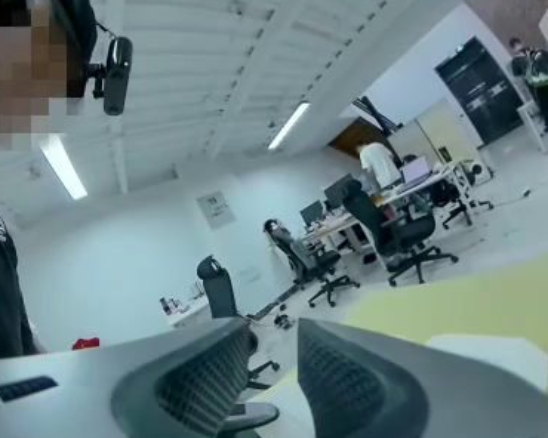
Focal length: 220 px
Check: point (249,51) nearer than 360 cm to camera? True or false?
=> True.
